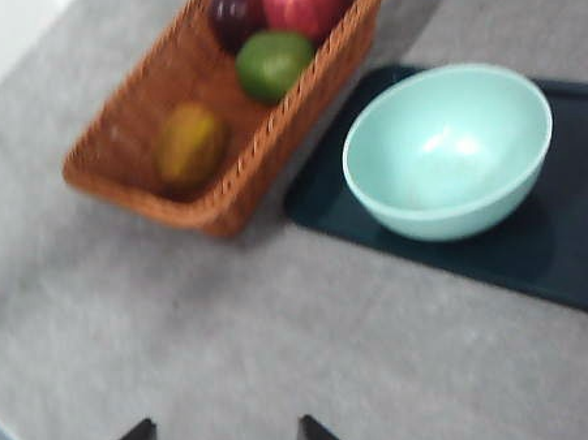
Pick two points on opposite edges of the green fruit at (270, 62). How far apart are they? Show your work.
Real size ≈ 5.9 cm
Endpoints: (248, 94), (291, 33)
Size in the image = √((291 − 248)² + (94 − 33)²) = 75 px
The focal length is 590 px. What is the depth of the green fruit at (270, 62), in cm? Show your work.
Depth = focal length × real size ÷ size in the image = 590 × 5.9 ÷ 75 = 46.4 cm
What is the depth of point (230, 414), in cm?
38.7
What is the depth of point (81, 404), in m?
0.446
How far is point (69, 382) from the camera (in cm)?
46.2
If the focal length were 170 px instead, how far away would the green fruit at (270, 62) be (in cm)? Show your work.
Depth = focal length × real size ÷ size in the image = 170 × 5.9 ÷ 75 = 13.4 cm
